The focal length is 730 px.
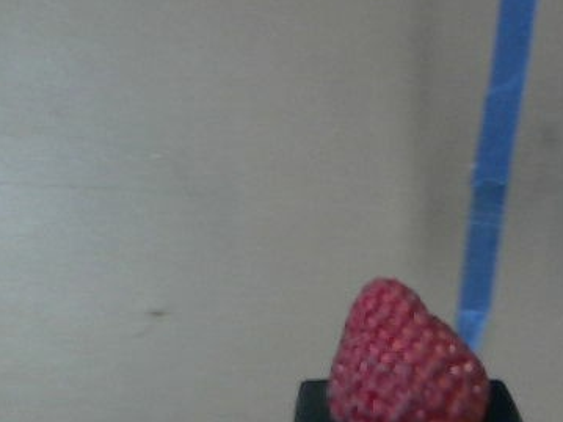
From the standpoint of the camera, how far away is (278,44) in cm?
19.5

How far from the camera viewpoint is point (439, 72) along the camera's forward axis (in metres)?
0.20

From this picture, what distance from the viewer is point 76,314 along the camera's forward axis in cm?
22.0

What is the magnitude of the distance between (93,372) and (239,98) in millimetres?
94

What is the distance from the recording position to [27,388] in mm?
228

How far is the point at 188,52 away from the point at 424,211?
0.260 ft

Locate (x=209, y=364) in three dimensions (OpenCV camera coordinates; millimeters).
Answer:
(-21, 46, 224)

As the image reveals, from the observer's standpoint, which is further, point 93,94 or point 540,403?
point 540,403

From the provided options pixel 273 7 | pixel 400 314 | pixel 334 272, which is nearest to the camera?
pixel 400 314

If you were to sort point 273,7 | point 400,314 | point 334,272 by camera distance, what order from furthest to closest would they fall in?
point 334,272 → point 273,7 → point 400,314

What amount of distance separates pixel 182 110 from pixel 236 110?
0.57 inches

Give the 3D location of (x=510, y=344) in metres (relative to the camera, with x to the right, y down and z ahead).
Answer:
(0.069, 0.040, 0.218)

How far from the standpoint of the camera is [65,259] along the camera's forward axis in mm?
215

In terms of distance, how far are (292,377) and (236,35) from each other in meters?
0.10

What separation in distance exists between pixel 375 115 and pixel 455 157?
2.6 cm

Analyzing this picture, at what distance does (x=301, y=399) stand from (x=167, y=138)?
0.281ft

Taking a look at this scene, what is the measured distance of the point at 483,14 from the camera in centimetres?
19.0

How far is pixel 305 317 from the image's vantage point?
0.716 ft

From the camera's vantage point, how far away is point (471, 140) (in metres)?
0.20

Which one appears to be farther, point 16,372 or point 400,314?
point 16,372

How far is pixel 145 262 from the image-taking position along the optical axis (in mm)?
215

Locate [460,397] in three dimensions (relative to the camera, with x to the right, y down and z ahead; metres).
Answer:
(0.033, 0.034, 0.133)

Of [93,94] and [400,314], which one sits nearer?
[400,314]
